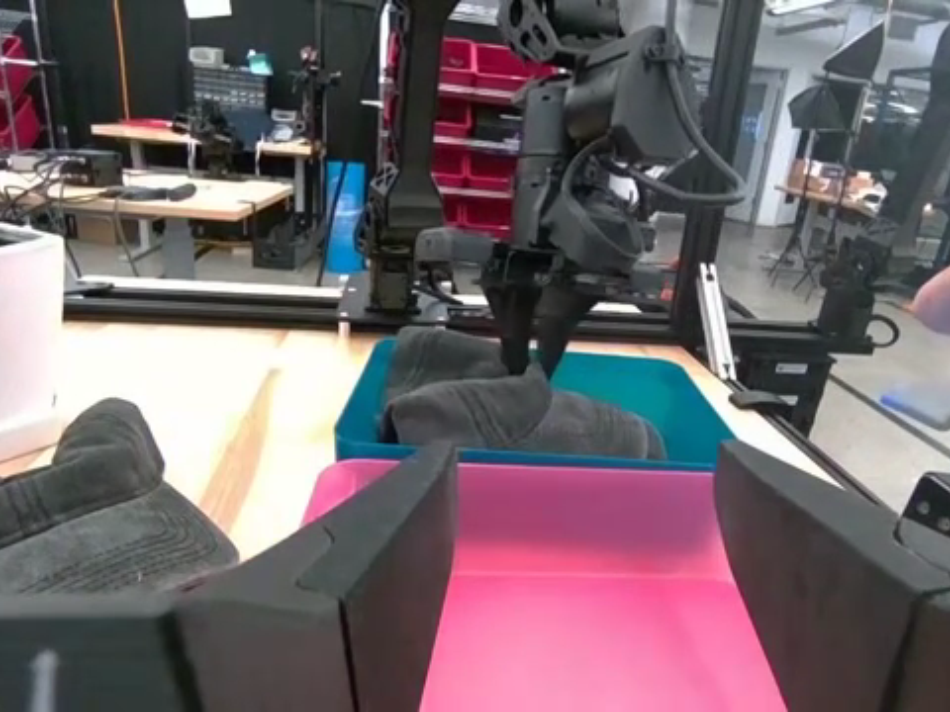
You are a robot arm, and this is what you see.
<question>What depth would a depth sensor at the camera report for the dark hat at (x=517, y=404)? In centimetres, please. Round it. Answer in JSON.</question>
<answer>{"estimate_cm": 39}</answer>
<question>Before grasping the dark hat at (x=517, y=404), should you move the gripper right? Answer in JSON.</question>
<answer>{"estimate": false}</answer>
